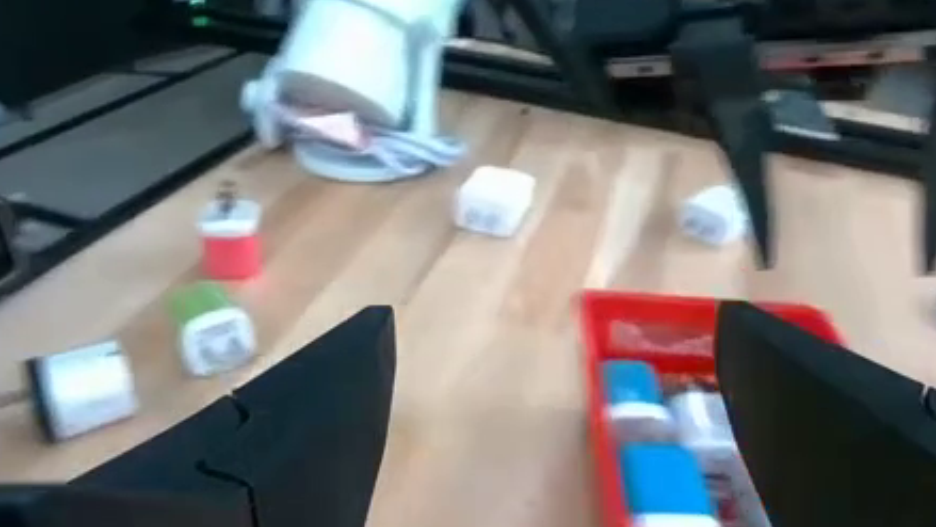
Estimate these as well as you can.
Query: Is the white plug block at 493,205 narrow enough relative to a 1 inch gripper opening?
[a] No [b] Yes
Result: [a]
Query: Imagine someone sliding the red basket at 653,327 over to the white plug block at 493,205. Right or left, in the image?
[a] right [b] left
Result: [b]
Query: To drag the red basket at 653,327 across to the white plug block at 493,205, does it go up or down in the image?
[a] up [b] down
Result: [a]
